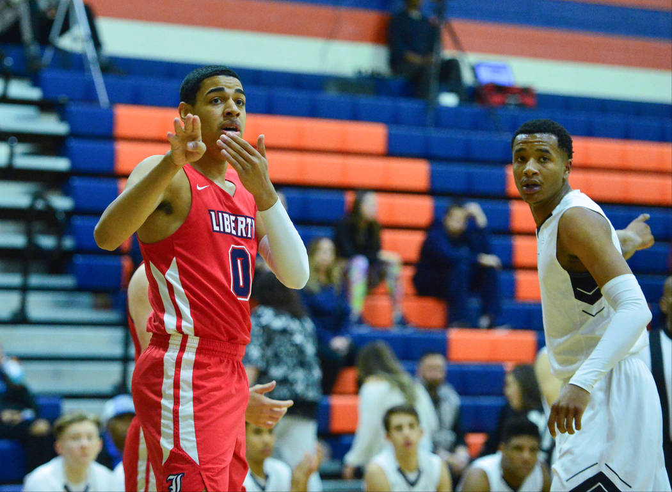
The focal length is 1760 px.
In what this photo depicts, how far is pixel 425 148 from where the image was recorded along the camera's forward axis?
64.5 ft

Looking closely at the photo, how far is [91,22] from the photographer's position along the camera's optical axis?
61.7 ft

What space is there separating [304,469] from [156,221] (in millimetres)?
3455

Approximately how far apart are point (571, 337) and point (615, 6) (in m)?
19.2

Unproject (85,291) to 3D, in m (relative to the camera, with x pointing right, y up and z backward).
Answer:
(-2.23, -0.41, -15.65)

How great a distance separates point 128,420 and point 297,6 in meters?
13.3

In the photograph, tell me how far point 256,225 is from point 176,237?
88cm

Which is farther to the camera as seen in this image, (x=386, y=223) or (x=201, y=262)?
(x=386, y=223)

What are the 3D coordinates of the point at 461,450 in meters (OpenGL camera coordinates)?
(0.88, -1.43, -12.29)

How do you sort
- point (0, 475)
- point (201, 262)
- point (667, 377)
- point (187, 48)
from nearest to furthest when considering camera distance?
1. point (201, 262)
2. point (667, 377)
3. point (0, 475)
4. point (187, 48)

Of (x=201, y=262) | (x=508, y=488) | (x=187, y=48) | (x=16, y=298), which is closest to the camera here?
(x=201, y=262)

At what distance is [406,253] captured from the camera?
18016 mm

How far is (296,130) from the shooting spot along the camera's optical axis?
18.9 m

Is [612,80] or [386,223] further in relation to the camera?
[612,80]

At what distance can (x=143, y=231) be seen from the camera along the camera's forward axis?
5.44m

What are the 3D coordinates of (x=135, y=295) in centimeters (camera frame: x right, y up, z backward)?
(-78, -19, -683)

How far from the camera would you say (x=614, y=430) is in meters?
6.10

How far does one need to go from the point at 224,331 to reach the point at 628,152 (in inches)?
635

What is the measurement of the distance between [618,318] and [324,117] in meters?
14.2

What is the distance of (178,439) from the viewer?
17.2ft

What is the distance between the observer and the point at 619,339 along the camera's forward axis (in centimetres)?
568

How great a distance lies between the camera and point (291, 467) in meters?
11.4

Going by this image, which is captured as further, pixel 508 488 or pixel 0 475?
pixel 0 475
